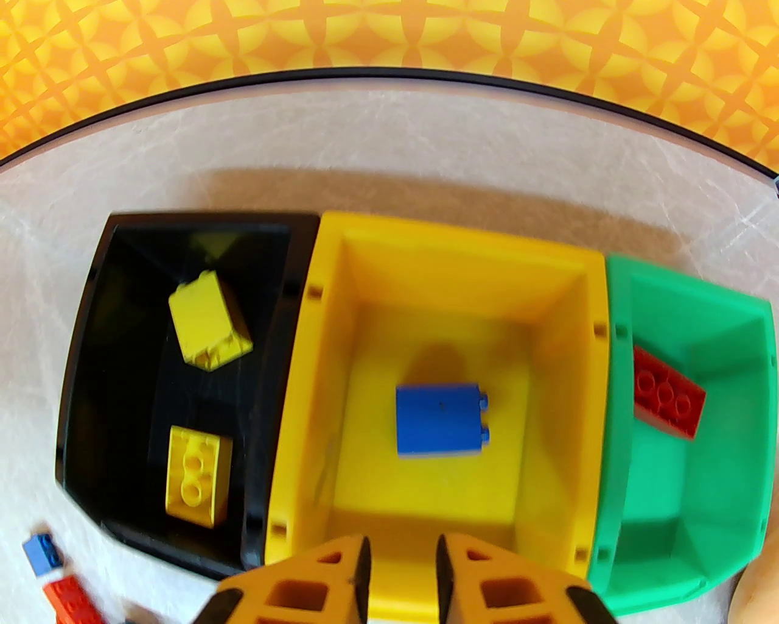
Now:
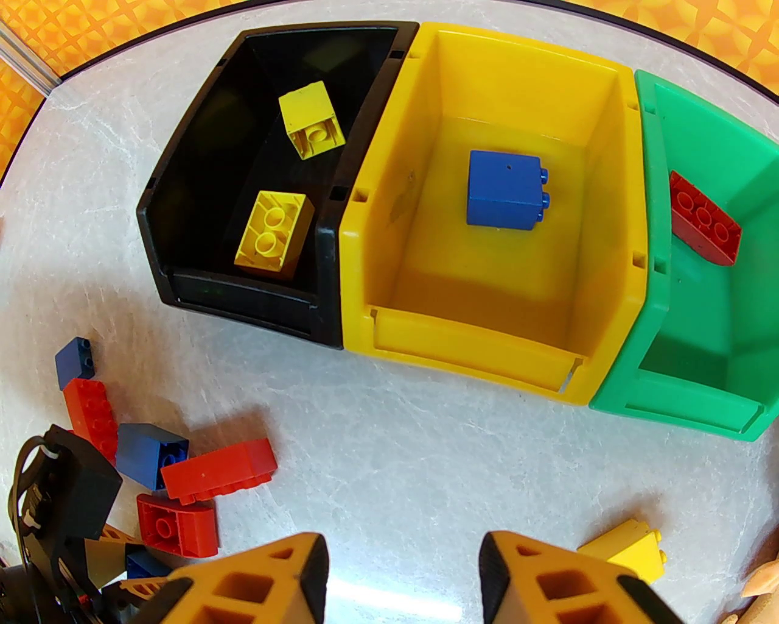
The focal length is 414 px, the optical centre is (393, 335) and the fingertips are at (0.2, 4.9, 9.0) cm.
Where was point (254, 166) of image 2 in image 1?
[161, 370]
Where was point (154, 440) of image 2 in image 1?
out of view
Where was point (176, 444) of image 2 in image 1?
out of view
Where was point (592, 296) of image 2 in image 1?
[534, 537]
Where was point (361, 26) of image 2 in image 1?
[244, 222]
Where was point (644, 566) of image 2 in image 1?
out of view
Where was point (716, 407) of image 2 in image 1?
[658, 593]
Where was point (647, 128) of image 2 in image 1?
[616, 359]
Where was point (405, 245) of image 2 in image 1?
[333, 487]
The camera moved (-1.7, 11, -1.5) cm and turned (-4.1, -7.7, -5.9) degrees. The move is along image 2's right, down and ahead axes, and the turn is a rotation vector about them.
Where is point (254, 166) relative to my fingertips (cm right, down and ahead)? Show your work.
Same point in image 1: (161, 370)
Lens distortion: too large to triangulate
Depth ≈ 25.5 cm
Right of the camera ≈ -9.6 cm
Down from the camera ≈ -11.7 cm
Offset = (right, down, depth) − fingertips = (-9.6, -11.7, 25.5) − (0.2, 4.9, 9.0) = (-9.8, -16.6, 16.5) cm
Between the fingers? no
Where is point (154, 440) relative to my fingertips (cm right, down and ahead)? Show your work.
Same point in image 1: out of view, so can't triangulate
Depth ≈ 20.2 cm
Right of the camera ≈ -13.9 cm
Down from the camera ≈ 6.1 cm
Offset = (right, down, depth) − fingertips = (-13.9, 6.1, 20.2) − (0.2, 4.9, 9.0) = (-14.1, 1.2, 11.2) cm
Between the fingers? no
